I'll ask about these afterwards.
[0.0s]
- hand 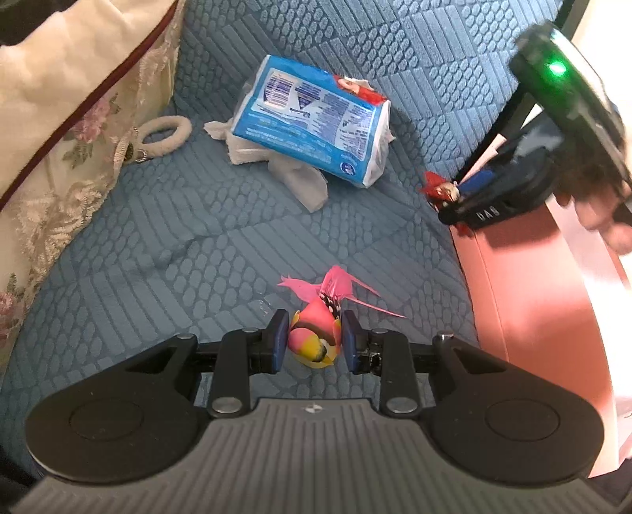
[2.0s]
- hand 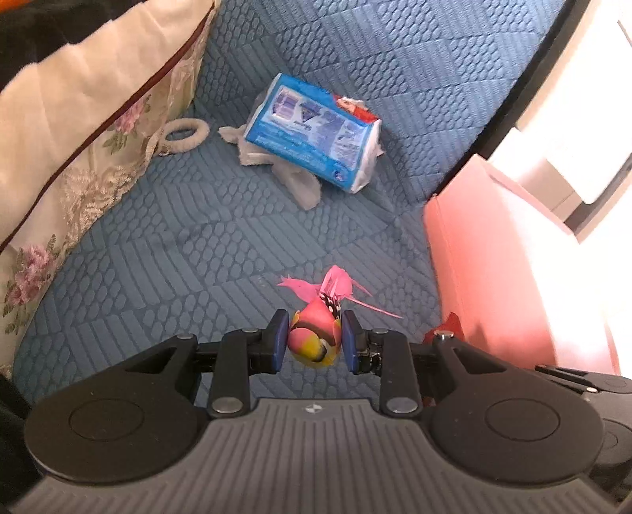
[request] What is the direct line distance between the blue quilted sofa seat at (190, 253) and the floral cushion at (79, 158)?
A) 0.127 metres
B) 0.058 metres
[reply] A
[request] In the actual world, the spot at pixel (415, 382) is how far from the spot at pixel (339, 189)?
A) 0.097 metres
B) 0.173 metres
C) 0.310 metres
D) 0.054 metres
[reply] C
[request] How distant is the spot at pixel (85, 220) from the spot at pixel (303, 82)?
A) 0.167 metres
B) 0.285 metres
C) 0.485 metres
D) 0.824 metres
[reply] B
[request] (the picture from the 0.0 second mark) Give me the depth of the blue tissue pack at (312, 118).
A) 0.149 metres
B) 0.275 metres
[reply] B
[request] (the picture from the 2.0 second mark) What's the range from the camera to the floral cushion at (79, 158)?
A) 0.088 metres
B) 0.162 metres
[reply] B
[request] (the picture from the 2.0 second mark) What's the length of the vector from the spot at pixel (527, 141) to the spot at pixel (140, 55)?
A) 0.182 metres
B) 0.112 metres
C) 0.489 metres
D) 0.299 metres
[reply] C
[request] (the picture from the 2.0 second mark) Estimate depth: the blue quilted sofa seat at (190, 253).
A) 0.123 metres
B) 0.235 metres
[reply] B
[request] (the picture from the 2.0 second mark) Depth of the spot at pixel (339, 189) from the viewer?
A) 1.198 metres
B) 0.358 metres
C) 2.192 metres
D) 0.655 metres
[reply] B
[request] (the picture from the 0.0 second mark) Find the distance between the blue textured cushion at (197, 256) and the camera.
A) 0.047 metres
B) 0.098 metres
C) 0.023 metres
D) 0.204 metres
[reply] D
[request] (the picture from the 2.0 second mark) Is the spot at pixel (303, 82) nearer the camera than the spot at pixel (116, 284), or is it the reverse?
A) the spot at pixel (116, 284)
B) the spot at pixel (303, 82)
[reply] A
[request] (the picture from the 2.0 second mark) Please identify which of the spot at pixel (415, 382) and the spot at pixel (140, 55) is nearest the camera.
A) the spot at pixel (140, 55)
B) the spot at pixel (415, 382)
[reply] B
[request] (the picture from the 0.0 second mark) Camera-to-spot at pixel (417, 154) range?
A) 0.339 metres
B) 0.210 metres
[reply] A
